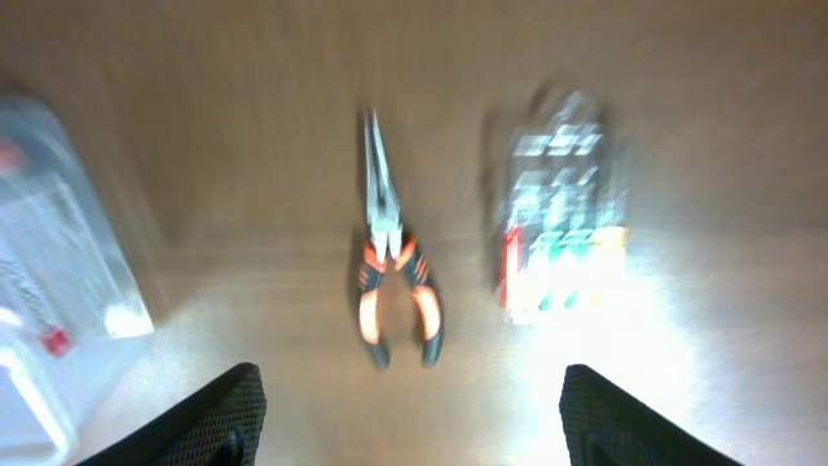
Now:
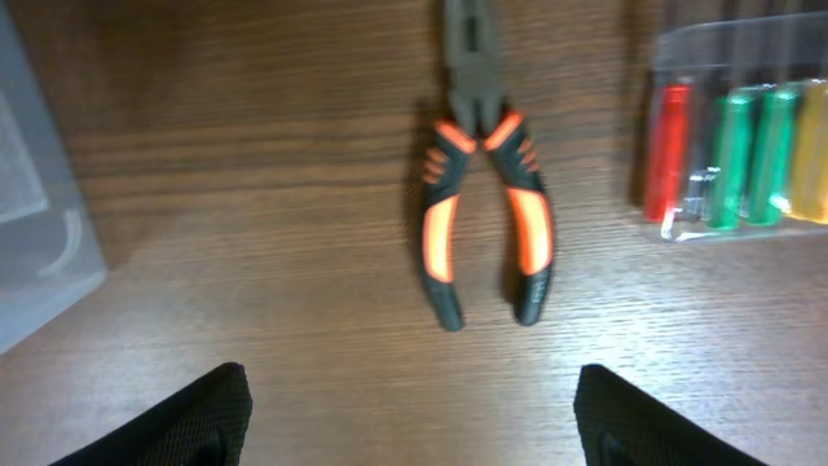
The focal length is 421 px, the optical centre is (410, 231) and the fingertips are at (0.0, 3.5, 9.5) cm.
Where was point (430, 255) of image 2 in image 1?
[365, 327]
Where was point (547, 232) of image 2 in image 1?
[438, 314]
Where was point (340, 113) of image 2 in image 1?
[304, 238]
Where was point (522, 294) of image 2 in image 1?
[424, 350]
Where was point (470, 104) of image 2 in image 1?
[382, 238]
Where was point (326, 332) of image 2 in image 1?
[301, 368]
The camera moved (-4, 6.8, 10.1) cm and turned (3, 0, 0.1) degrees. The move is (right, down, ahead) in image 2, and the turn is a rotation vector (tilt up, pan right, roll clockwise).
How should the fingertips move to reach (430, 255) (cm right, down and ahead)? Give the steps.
Same point in image 1: (365, 327)
Lens distortion: small
Corrected for the turn = (365, 327) rotated by (-3, 0, -0.1) degrees = (365, 351)
Shift in y = 351 - 255 = 96 px
Pixels from centre = 351 - 231 = 120 px
Depth = (focal length * move down - pixels from centre * move ahead) / shift = (421 * 6.8 - 120 * 10.1) / 96 = (2862.8 - 1212) / 96 = 1650.8 / 96 = 17.2 cm
Right of the camera = (x - centre x) * depth / focal length = (430 - 410) * 17.2 / 421 = 0.8 cm
Down from the camera = (y - centre y) * depth / focal length = (255 - 231) * 17.2 / 421 = 1.0 cm
From the fingertips = (right, down, depth) - fingertips = (0.8, 1.0, 17.2) - (0.0, 3.5, 9.5) = (0.8, -2.5, 7.7) cm
Would closing now pinch that exact spot? no
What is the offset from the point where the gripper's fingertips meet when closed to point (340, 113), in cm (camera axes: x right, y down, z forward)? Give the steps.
Same point in image 1: (304, 238)
Lens distortion: small
Corrected for the turn = (304, 238) rotated by (-3, 0, -0.1) degrees = (304, 260)
Shift in y = 260 - 113 = 147 px
Pixels from centre = 260 - 231 = 29 px
Depth = (focal length * move down - pixels from centre * move ahead) / shift = (421 * 6.8 - 29 * 10.1) / 147 = (2862.8 - 292.9) / 147 = 2569.9 / 147 = 17.5 cm
Right of the camera = (x - centre x) * depth / focal length = (340 - 410) * 17.5 / 421 = -2.9 cm
Down from the camera = (y - centre y) * depth / focal length = (113 - 231) * 17.5 / 421 = -4.9 cm
From the fingertips = (right, down, depth) - fingertips = (-2.9, -4.9, 17.5) - (0.0, 3.5, 9.5) = (-2.9, -8.4, 8.0) cm
Would closing now pinch that exact spot? no
